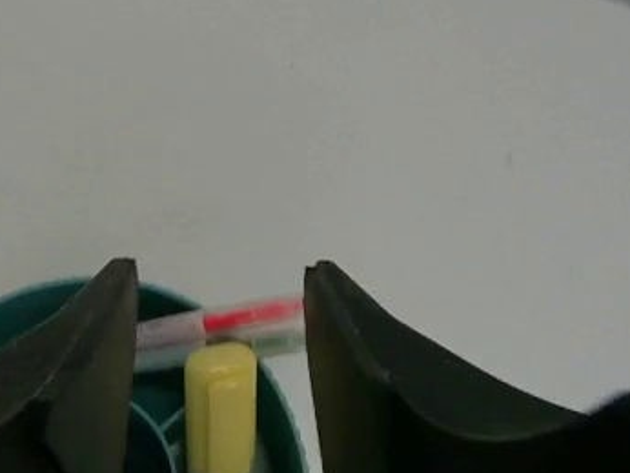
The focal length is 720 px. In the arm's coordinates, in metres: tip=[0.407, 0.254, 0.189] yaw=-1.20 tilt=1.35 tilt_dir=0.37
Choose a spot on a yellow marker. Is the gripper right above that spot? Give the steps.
Yellow marker: at (217, 372)
Where the gripper would land: (212, 377)
Gap right in the image: about 0.002 m
Gap up in the image: about 0.002 m
Image right, in the arm's axes = (cos(yaw), sin(yaw)) = (cos(-1.20), sin(-1.20)) = (0.362, -0.932)
Image up, in the arm's axes = (-sin(yaw), cos(yaw)) = (0.932, 0.362)
Move = gap right * image right + gap up * image up = 0.002 * (0.362, -0.932) + 0.002 * (0.932, 0.362) = (0.003, -0.001) m
Target = tip + move = (0.407, 0.254) + (0.003, -0.001) = (0.410, 0.253) m
Length of the move = sqrt(0.003^2 + (-0.001)^2) = 0.003 m
Lined up (within 0.02 m)? 0.003 < 0.02, so yes
